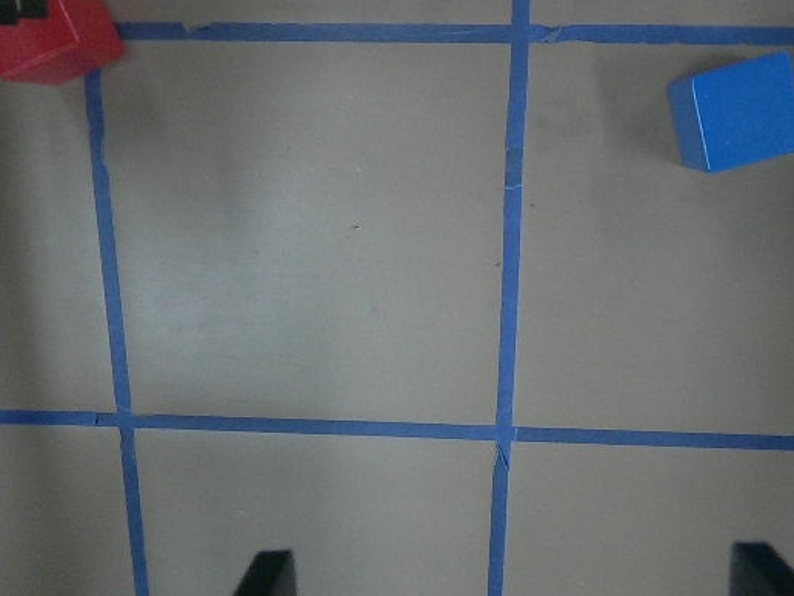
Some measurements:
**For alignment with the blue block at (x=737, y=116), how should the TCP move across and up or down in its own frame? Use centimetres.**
right 12.7, up 12.9

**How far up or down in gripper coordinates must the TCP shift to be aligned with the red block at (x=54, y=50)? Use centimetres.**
up 16.4

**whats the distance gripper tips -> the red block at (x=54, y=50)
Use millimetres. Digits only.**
351

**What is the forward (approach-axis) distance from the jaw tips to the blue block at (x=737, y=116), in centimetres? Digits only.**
21.0

